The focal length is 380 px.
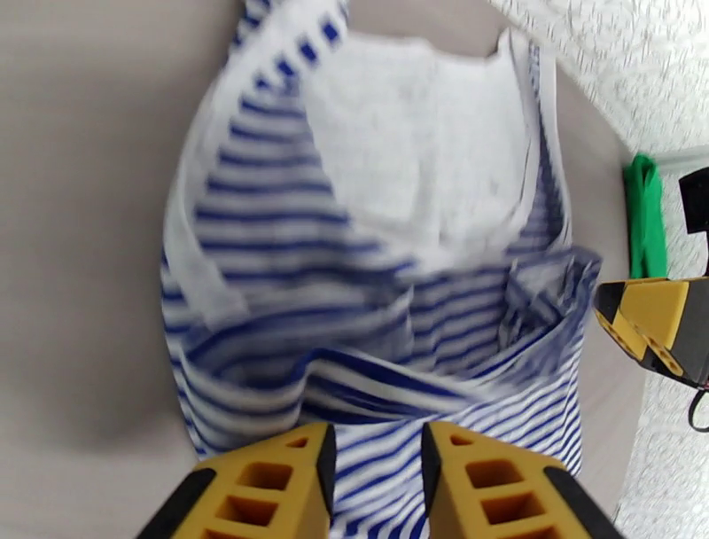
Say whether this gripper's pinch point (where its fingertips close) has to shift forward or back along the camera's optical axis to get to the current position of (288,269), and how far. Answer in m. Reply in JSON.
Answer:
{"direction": "forward", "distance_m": 0.025}

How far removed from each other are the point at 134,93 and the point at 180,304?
70 millimetres

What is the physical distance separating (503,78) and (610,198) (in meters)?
0.260

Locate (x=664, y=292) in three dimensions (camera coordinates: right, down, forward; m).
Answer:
(0.154, 0.015, 0.141)

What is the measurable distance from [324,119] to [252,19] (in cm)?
5.1

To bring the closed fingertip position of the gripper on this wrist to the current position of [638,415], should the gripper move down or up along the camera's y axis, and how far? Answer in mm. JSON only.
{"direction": "down", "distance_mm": 250}

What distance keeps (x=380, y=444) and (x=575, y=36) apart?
380mm

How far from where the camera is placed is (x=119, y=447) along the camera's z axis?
0.273 feet

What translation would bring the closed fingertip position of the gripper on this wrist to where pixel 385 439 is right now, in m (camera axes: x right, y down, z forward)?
(0.005, 0.018, 0.039)

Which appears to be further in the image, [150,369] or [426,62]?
[426,62]

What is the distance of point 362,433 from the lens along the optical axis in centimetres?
12.5

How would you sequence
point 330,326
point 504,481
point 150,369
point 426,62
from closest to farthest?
point 504,481 → point 150,369 → point 330,326 → point 426,62

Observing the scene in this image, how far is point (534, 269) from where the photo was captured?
0.664 ft

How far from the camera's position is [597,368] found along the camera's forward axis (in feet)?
1.069

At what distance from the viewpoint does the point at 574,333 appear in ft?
0.624

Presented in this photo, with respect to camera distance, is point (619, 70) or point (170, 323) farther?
point (619, 70)

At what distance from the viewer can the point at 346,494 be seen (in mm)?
120

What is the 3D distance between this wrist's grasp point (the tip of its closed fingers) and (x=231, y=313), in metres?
0.054

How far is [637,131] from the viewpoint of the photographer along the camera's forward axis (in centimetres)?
42.2

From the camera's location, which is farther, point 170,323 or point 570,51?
point 570,51

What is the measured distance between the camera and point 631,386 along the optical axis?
1.495ft

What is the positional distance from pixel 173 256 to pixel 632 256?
52.1cm

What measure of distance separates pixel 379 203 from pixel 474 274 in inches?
2.64

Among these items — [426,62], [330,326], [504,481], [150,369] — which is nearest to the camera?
[504,481]

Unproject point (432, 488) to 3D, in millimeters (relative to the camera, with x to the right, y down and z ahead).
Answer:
(16, 55, 77)

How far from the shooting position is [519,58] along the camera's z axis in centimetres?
23.9

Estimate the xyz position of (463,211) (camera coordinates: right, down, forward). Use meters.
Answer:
(0.050, -0.026, 0.184)
